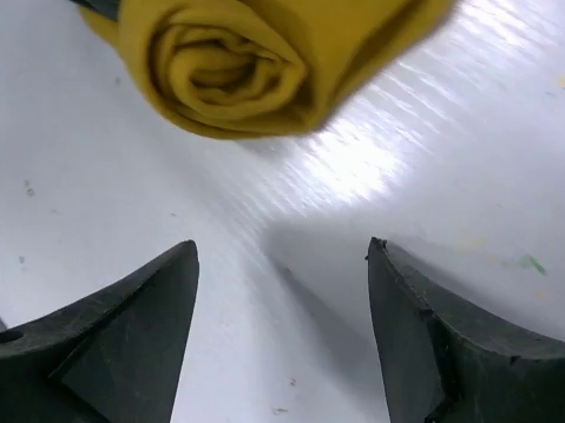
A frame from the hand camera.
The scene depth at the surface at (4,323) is 0.270 m.
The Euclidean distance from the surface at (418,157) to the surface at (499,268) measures 0.040 m.
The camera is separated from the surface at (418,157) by 0.139 m.
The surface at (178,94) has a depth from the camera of 0.126 m.
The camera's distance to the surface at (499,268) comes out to 0.132 m.
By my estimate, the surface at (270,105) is 0.136 m from the camera.
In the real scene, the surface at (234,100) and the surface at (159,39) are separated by 0.026 m, point to point.
